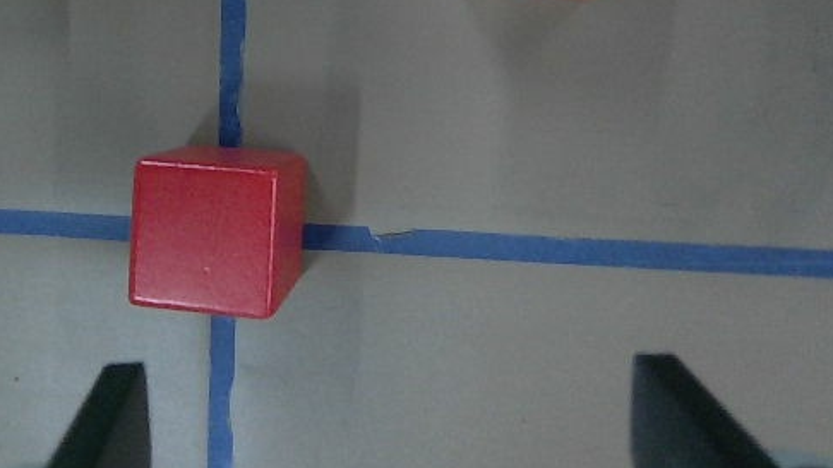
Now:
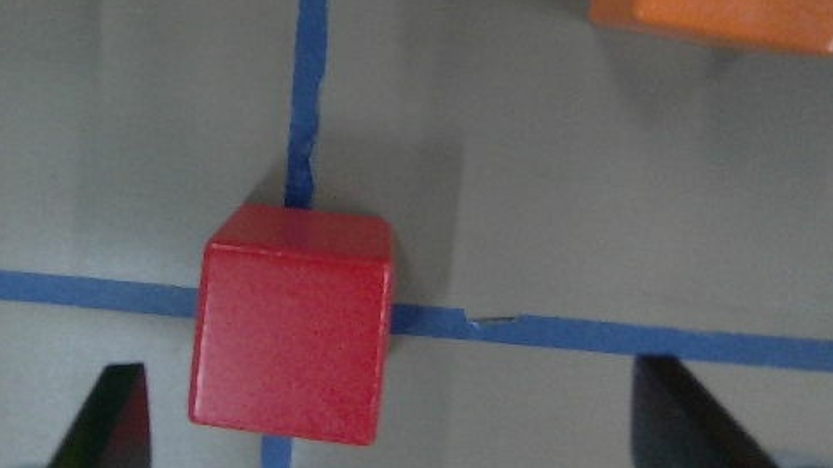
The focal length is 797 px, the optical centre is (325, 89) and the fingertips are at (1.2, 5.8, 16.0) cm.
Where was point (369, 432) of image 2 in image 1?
[269, 307]
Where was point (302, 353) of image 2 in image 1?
[217, 246]
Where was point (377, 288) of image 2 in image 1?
[270, 191]
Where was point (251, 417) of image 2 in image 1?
[179, 297]
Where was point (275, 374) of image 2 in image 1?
[196, 263]
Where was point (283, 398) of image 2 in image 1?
[204, 282]
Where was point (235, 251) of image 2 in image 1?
[161, 166]
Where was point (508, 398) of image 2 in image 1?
[408, 301]
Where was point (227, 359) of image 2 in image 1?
[157, 252]
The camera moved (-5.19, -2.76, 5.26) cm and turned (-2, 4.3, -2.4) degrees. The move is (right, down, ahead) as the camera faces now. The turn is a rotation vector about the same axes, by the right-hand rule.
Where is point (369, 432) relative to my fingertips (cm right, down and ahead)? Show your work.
Match in image 1: (269, 307)
Lens distortion: small
Corrected for the turn = (269, 307) rotated by (2, -4.3, 2.4) degrees = (201, 275)
Parallax in x = 201 - 369 = -168 px
Pixels from centre = 201 - 325 = -124 px
Depth = (focal length * move right - pixels from centre * move ahead) / parallax = (797 * (-5.19) - (-124) * 5.26) / (-168) = (-4136.43 - (-652.24)) / (-168) = -3484.19 / (-168) = 20.7 cm
Right of the camera = (x - centre x) * depth / focal length = (369 - 325) * 20.7 / 797 = 1.1 cm
Down from the camera = (y - centre y) * depth / focal length = (432 - 89) * 20.7 / 797 = 8.9 cm
Offset = (right, down, depth) - fingertips = (1.1, 8.9, 20.7) - (1.2, 5.8, 16.0) = (-0.1, 3.1, 4.7) cm
Would the fingertips close on that exact spot? no
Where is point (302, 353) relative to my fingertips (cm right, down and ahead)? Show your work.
Match in image 1: (217, 246)
Lens distortion: small
Corrected for the turn = (217, 246) rotated by (2, -4.3, 2.4) degrees = (150, 213)
Parallax in x = 150 - 302 = -152 px
Pixels from centre = 150 - 325 = -175 px
Depth = (focal length * move right - pixels from centre * move ahead) / parallax = (797 * (-5.19) - (-175) * 5.26) / (-152) = (-4136.43 - (-920.5)) / (-152) = -3215.93 / (-152) = 21.2 cm
Right of the camera = (x - centre x) * depth / focal length = (302 - 325) * 21.2 / 797 = -0.6 cm
Down from the camera = (y - centre y) * depth / focal length = (353 - 89) * 21.2 / 797 = 7.0 cm
Offset = (right, down, depth) - fingertips = (-0.6, 7.0, 21.2) - (1.2, 5.8, 16.0) = (-1.8, 1.2, 5.2) cm
Would the fingertips close on that exact spot? no
